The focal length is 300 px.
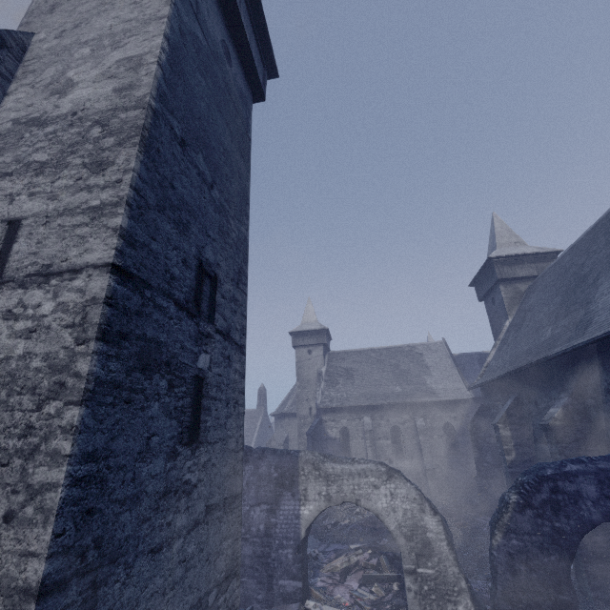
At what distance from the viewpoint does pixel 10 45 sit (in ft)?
15.3

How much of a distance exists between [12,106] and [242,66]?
5.50 m

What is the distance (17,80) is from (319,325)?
30478 millimetres

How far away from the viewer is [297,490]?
9664 mm

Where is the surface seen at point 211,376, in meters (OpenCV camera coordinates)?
(-1.37, 1.04, 4.45)

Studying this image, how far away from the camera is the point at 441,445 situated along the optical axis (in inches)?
987

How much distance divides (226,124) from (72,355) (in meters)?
5.54

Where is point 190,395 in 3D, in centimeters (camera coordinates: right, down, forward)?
(-146, 114, 387)

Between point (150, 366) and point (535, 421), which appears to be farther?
point (535, 421)

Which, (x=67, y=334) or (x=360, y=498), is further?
(x=360, y=498)

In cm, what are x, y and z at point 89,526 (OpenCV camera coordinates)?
(-165, 170, 234)

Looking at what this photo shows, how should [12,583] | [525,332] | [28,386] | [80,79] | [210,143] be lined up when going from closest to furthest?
[12,583] → [28,386] → [80,79] → [210,143] → [525,332]

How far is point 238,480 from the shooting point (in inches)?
195

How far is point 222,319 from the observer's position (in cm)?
504

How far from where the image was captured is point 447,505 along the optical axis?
18.8 m

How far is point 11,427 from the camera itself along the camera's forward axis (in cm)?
243

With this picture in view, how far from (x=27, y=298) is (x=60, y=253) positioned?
0.52m

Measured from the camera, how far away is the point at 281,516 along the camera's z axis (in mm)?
9523

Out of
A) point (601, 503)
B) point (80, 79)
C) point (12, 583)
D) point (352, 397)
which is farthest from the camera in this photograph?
point (352, 397)

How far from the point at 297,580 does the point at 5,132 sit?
11944 millimetres

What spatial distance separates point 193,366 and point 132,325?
3.85 ft

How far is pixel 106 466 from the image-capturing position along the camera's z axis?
2547 mm

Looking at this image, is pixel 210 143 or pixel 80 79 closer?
pixel 80 79
